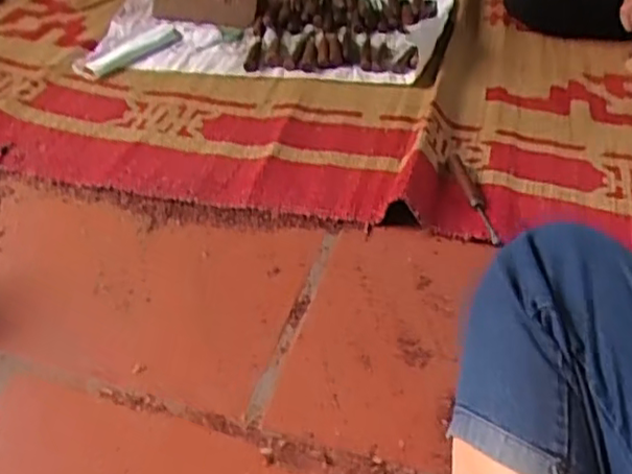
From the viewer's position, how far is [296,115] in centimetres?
107.4

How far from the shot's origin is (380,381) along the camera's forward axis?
2.259ft

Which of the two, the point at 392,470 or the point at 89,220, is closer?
the point at 392,470

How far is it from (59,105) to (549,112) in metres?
0.761

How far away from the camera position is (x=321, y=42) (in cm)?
126.6

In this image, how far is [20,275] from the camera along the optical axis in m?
0.778

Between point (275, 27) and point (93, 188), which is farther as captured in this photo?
point (275, 27)

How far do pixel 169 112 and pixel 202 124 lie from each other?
0.055 meters

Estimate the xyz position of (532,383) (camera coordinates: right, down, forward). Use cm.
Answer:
(12.8, 8.7, 41.8)

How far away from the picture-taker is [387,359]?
712mm

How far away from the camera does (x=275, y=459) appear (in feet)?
2.033

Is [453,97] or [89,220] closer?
[89,220]

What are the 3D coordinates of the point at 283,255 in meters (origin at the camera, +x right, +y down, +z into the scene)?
(-0.038, 0.022, 0.825)

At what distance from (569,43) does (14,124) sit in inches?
36.78

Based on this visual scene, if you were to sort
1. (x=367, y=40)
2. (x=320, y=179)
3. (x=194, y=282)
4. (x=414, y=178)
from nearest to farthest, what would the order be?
(x=194, y=282) < (x=414, y=178) < (x=320, y=179) < (x=367, y=40)

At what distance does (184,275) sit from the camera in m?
0.786

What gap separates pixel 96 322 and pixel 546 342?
0.479m

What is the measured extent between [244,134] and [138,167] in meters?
0.183

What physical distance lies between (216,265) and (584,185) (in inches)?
20.35

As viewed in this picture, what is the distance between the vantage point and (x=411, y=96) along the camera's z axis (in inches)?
44.03

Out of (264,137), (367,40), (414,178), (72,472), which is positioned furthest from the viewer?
(367,40)

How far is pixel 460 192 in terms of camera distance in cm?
91.3

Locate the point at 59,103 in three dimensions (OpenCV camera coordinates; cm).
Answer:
(-38.8, -20.1, 104.8)
